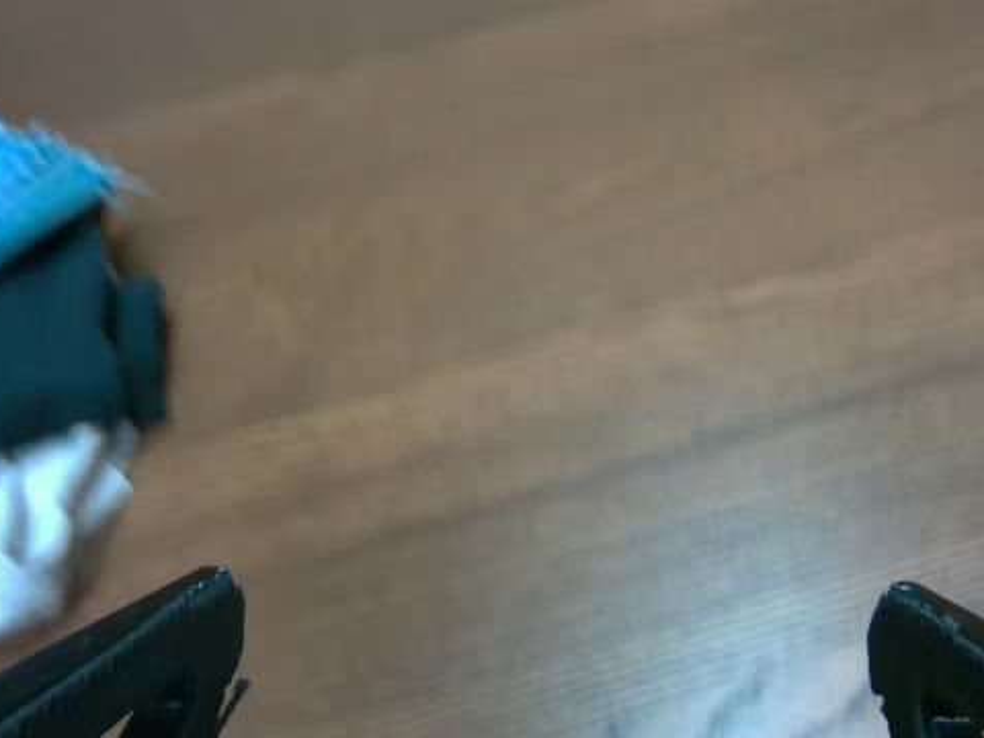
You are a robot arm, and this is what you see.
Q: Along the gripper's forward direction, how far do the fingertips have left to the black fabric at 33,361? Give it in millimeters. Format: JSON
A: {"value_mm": 170}
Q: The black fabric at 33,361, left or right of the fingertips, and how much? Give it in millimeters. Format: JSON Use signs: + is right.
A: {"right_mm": -214}
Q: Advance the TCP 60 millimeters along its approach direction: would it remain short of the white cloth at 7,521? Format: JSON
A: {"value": true}
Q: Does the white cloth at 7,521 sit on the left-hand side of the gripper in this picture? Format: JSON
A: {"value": true}
